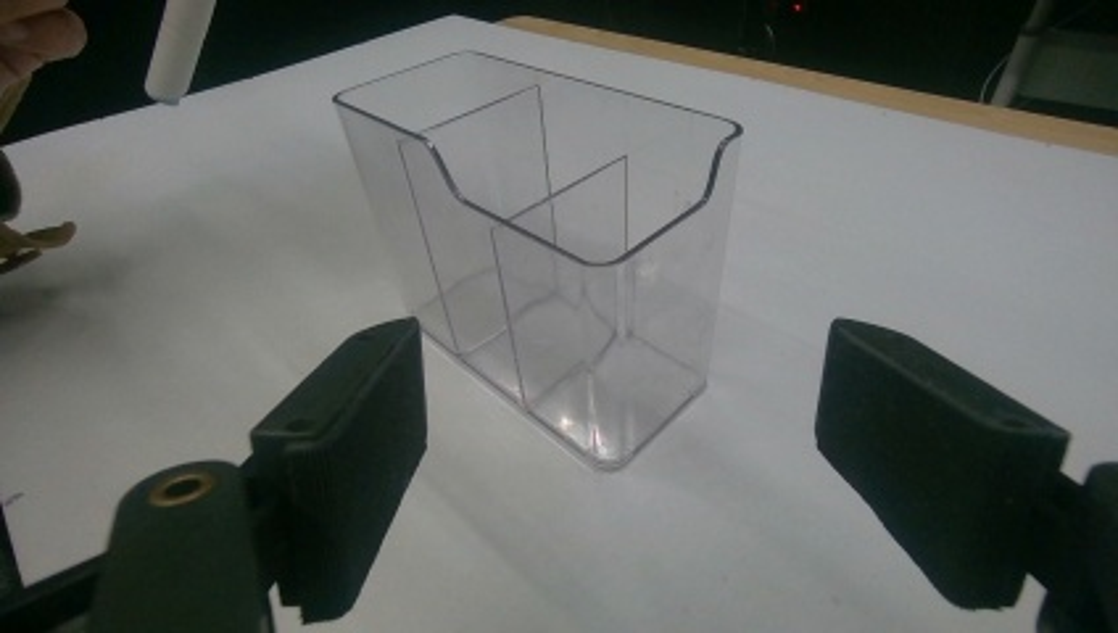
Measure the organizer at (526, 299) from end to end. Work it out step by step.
Real size ≈ 12.8 cm
Edges: (378, 217), (717, 308)
Size in pixels = √((717 − 378)² + (308 − 217)²) = 351 px
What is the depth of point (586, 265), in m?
0.138
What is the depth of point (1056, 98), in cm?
138.2
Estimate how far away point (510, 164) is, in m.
0.212
